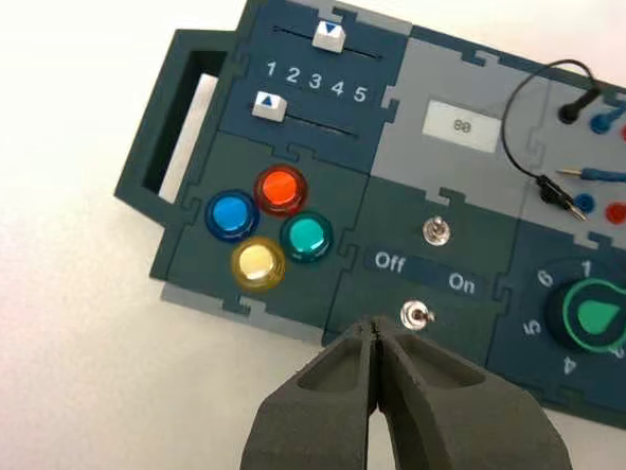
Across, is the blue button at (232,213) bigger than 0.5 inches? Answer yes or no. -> yes
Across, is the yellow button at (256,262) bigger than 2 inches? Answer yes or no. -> no
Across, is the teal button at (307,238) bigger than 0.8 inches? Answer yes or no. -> yes
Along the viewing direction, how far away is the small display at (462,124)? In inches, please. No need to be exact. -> 12
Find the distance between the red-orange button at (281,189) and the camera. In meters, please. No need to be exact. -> 0.28
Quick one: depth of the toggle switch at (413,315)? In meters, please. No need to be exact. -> 0.28
